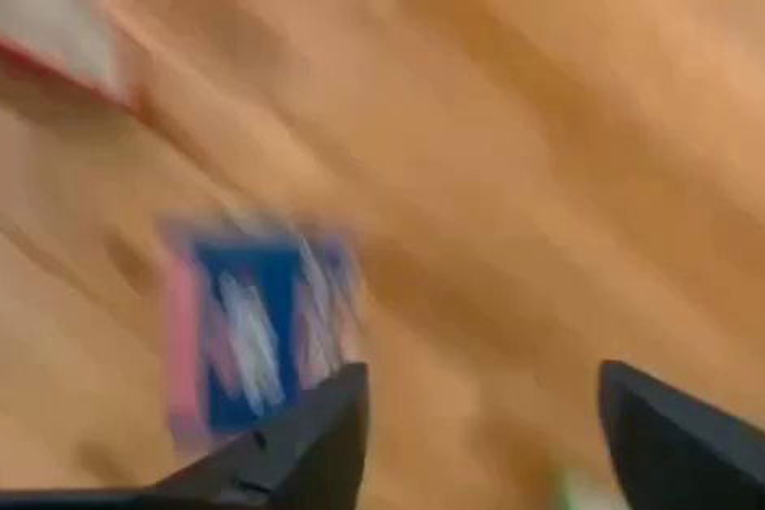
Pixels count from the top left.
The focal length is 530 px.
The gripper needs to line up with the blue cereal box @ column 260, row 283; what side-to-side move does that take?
6.6 cm left
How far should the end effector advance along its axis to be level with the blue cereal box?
5.8 cm
